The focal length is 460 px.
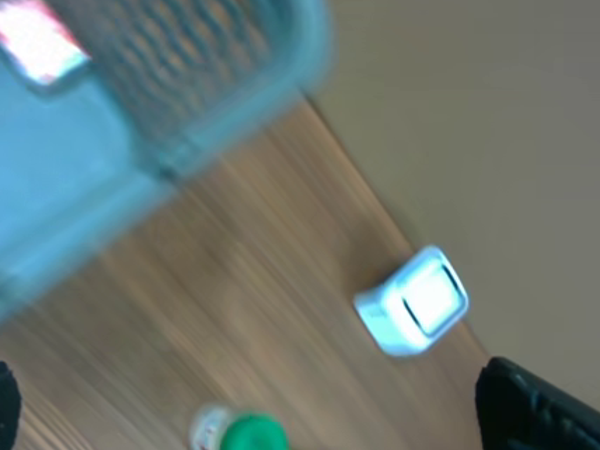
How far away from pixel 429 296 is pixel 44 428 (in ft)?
1.546

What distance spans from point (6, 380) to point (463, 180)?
23.51 inches

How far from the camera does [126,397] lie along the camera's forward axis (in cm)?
42.9

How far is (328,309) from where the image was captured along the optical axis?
0.611 meters

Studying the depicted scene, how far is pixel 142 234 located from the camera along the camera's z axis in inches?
18.75

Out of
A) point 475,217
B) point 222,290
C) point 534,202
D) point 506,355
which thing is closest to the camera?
point 222,290

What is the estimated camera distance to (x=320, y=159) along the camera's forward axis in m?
0.664

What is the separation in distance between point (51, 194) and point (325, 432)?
41.9 centimetres

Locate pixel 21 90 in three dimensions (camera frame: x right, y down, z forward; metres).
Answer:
(-0.258, -0.125, 0.395)

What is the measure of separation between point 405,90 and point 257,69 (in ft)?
1.043

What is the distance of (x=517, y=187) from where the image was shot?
0.574 meters

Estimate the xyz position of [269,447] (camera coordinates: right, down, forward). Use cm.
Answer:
(-2.9, 20.8, 42.1)

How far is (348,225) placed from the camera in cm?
66.7

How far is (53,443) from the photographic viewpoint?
0.382 m

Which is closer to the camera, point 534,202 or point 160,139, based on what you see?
point 160,139

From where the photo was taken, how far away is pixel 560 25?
0.446 meters

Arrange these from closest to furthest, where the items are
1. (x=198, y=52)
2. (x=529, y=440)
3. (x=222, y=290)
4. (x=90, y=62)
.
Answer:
1. (x=529, y=440)
2. (x=198, y=52)
3. (x=90, y=62)
4. (x=222, y=290)

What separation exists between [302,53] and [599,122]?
0.353 m

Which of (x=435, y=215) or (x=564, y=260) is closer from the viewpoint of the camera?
(x=564, y=260)

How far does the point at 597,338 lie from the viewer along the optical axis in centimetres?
64.8

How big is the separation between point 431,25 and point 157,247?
38.3 cm

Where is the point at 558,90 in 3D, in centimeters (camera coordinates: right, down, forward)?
(25.7, -13.5, 48.3)

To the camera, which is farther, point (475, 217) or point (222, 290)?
point (475, 217)
